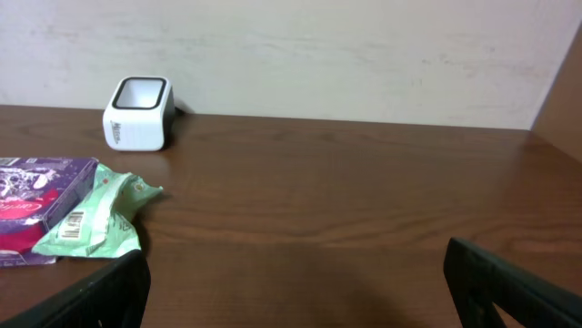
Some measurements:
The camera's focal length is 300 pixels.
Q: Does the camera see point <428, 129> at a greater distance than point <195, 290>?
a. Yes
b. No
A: a
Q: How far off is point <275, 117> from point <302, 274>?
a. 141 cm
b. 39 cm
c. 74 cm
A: b
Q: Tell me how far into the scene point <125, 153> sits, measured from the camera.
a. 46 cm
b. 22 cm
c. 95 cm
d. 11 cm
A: a
